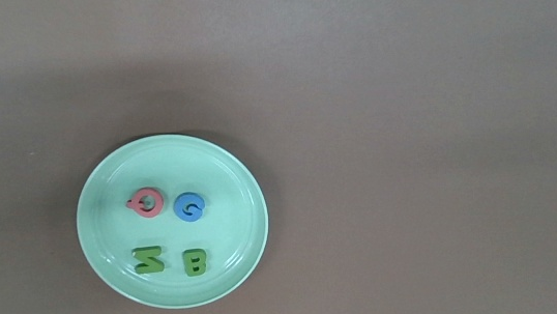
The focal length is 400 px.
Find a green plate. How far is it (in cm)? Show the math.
Pixel: (206, 257)
Edge pixels: (78, 221), (267, 221)
Apparent span = 267 − 78 = 189 px
Actual span ≈ 19.6 cm
Depth = focal length × actual span ÷ apparent span = 400 × 19.6 ÷ 189 = 41.5 cm
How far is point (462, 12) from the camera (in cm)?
38.3
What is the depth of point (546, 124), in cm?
42.2
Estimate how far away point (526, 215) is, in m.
0.457
